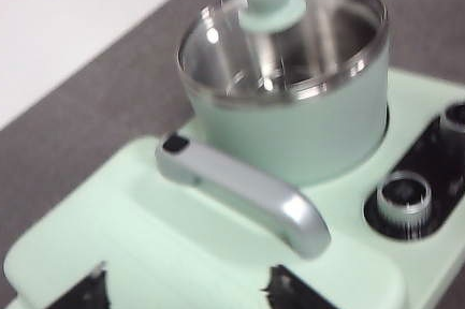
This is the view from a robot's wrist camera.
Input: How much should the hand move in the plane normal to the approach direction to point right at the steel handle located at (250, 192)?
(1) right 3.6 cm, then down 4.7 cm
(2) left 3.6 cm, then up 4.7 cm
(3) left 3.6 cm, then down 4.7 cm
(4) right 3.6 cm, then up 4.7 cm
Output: (1)
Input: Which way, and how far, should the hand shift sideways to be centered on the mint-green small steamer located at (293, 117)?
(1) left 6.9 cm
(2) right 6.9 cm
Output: (2)
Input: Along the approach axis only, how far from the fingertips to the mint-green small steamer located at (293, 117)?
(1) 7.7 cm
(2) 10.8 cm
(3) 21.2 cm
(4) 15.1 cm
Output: (3)
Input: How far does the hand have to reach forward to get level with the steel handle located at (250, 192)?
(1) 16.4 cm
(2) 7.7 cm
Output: (1)
